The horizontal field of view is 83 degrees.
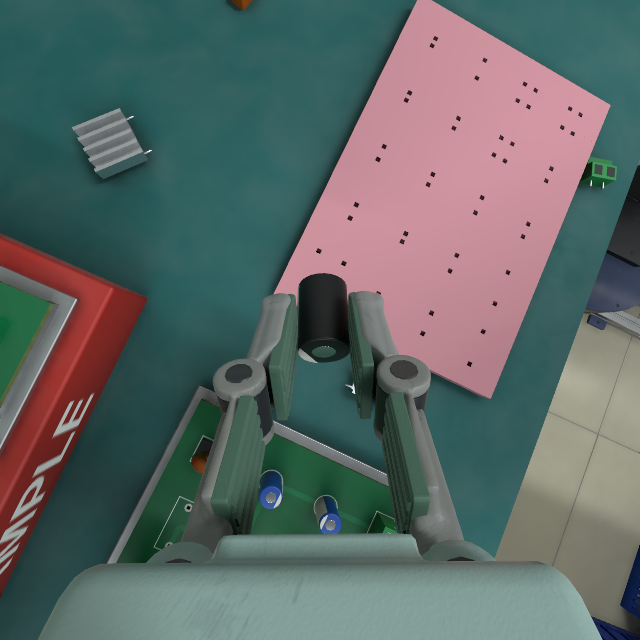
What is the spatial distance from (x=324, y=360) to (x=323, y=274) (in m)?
0.037

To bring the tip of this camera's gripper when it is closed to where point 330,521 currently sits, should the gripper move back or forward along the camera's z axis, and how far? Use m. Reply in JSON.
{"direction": "forward", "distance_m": 0.067}

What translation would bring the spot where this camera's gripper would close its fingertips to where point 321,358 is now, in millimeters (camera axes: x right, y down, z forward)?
(0, 9, 15)

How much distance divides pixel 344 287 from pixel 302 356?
3.5 cm

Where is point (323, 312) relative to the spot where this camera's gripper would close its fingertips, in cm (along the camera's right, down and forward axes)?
(0.0, -1.0, 0.7)

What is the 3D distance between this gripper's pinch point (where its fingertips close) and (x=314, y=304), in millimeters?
17

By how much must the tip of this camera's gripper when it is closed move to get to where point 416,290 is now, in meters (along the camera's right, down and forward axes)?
(0.063, -0.027, 0.102)

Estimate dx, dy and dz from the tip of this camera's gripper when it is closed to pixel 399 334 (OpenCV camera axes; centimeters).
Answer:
(5.1, 0.2, 9.9)

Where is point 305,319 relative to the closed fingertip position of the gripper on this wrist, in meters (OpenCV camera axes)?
(-0.007, -0.008, 0.008)

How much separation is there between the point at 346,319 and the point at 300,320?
0.062ft

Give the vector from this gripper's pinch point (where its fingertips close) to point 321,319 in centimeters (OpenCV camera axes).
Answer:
(0.0, -0.8, 0.5)

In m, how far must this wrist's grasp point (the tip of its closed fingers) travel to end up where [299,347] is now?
0.012

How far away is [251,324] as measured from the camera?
236 mm

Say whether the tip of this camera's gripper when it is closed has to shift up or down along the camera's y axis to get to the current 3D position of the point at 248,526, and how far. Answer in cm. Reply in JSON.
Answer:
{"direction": "down", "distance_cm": 4.2}

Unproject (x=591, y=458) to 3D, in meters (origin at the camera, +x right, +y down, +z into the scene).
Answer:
(0.854, 0.435, 1.130)

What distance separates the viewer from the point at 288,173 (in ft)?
0.802

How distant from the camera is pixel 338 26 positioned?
0.254 m

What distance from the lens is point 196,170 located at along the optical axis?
0.777ft

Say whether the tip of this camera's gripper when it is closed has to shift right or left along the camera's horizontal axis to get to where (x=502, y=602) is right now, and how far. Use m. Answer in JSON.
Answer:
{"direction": "right", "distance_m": 0.022}

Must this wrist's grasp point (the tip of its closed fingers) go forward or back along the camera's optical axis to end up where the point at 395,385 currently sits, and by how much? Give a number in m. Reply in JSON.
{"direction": "back", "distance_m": 0.040}
